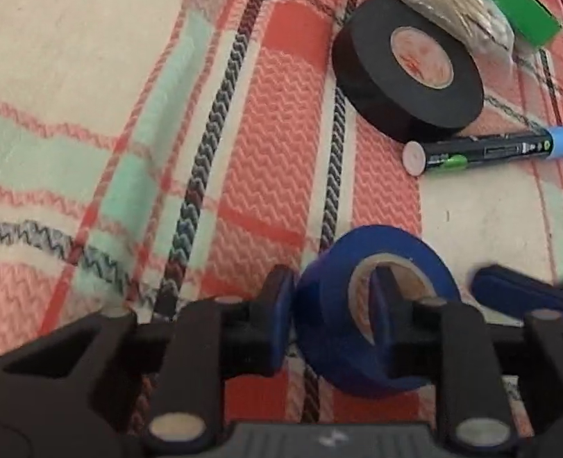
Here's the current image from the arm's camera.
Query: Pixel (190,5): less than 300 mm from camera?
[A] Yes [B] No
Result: [A]
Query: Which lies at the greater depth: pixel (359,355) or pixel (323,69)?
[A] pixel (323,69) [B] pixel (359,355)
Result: [A]
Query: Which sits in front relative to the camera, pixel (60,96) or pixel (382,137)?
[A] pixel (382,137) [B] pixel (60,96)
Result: [B]
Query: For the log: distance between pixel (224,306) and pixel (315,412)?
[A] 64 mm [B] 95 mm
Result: [A]
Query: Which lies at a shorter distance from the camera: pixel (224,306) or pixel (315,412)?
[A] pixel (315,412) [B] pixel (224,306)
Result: [B]
